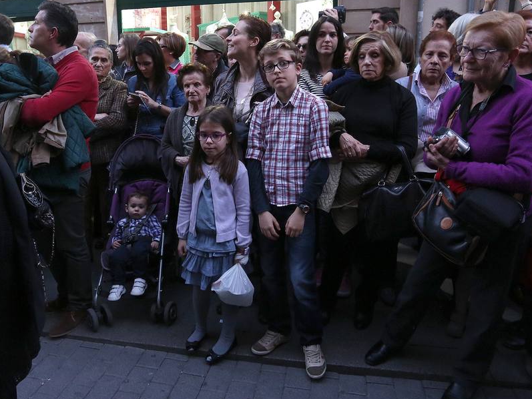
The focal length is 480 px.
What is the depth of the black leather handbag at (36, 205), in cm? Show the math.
Opposite edges: (24, 173), (40, 230)
Physical size ≈ 27.0 cm
Size in pixels = √((40 − 24)² + (230 − 173)²) = 59 px
Distance from the camera = focal length × physical size ÷ size in pixels = 480 × 27.0 ÷ 59 = 219.7 cm
